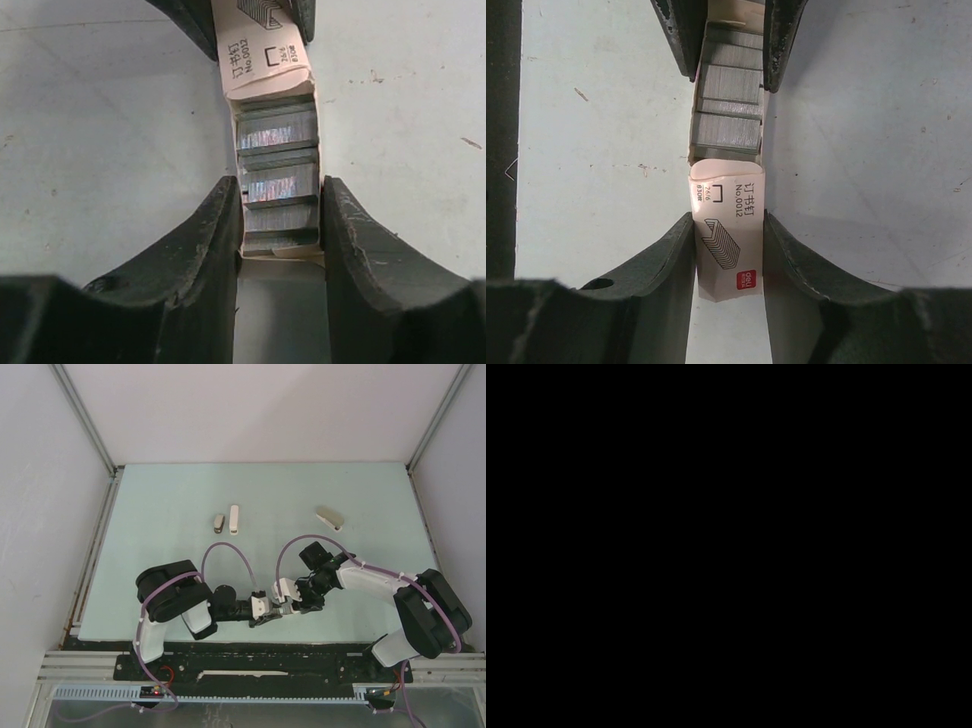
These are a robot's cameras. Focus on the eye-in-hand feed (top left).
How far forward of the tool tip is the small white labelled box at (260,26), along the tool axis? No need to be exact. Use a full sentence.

Ignoring sideways offset, the small white labelled box at (260,26) is ahead of the fingertips along the approach axis by 5 centimeters.

